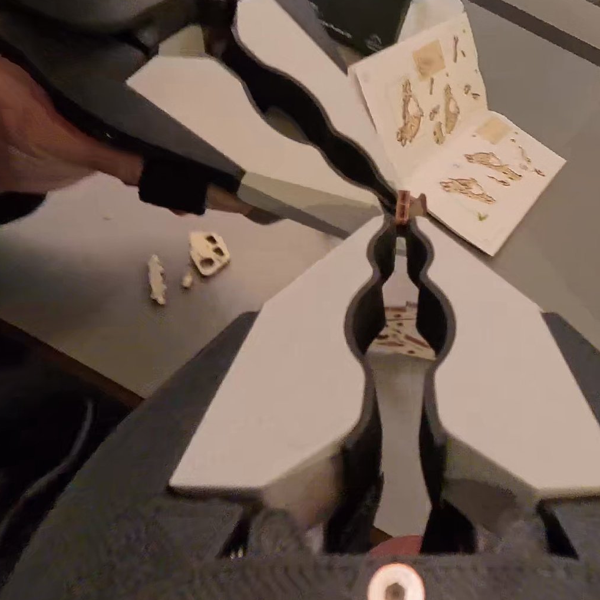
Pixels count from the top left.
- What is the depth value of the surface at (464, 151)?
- About 36.9 cm.
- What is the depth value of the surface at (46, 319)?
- About 27.2 cm.
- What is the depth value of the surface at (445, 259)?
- About 10.6 cm.
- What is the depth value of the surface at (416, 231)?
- About 11.8 cm.
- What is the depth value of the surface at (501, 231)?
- About 32.9 cm.
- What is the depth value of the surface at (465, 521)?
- About 22.9 cm.
